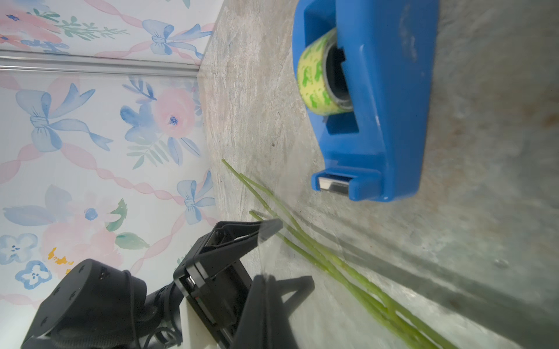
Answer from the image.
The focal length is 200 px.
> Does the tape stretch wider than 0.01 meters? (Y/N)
Y.
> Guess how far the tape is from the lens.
About 0.095 meters.
